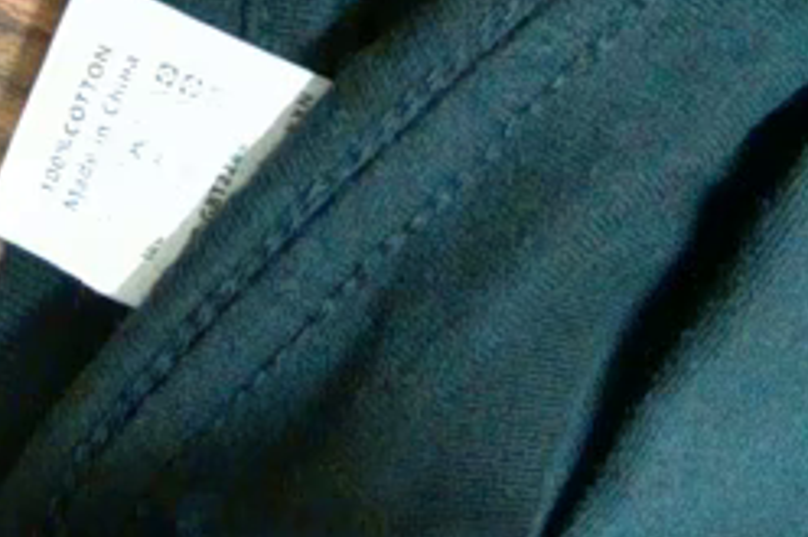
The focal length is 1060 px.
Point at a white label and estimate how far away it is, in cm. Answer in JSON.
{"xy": [144, 128], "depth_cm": 9.8}
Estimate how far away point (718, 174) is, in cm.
11.1
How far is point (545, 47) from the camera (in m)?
0.10
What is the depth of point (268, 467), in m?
0.11
